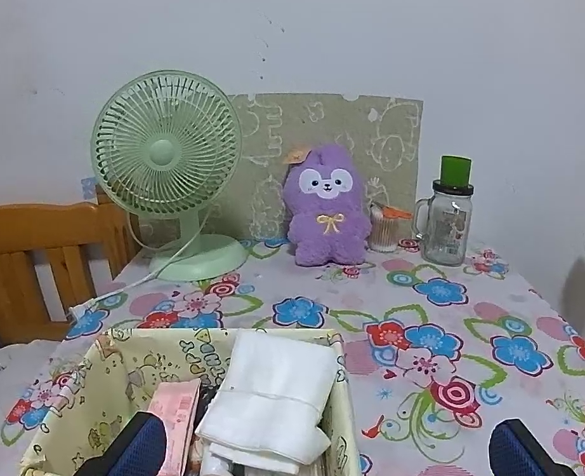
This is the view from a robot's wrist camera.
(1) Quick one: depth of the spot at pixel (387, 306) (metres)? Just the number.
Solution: 0.526
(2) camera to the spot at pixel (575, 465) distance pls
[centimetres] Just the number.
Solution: 23.6
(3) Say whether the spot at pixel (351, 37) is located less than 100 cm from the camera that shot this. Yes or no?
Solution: Yes.
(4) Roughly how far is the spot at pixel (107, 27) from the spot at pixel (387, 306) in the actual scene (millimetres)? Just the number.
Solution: 752
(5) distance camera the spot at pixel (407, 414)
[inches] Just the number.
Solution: 13.0
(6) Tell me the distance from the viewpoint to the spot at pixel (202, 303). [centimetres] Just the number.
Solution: 55.0
